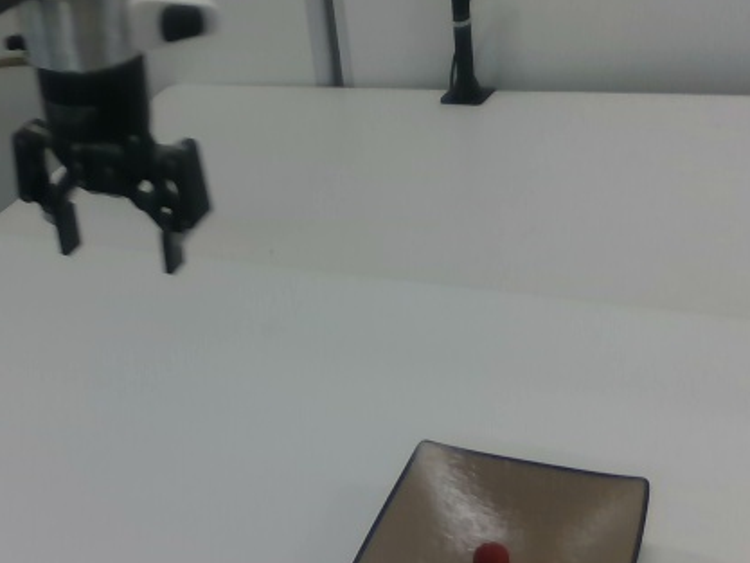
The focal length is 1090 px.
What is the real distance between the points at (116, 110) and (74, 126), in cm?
3.0
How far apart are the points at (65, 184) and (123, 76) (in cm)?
10.8
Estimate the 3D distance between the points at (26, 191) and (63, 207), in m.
0.031
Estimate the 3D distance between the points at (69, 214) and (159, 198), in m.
0.084
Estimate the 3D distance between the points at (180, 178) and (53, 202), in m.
0.118
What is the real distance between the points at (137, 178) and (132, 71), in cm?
8.0
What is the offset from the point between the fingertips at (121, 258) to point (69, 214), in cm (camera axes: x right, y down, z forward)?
-4.0, -3.3, 0.2
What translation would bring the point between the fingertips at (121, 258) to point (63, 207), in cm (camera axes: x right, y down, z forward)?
-4.3, -3.8, -0.6
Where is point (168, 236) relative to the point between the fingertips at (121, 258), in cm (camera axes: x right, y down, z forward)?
3.9, -1.3, -4.4
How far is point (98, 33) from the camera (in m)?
0.697
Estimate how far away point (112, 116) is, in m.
0.737
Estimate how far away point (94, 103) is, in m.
0.728
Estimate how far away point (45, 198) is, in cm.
82.3
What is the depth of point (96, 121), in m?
0.735
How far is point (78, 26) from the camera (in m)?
0.691
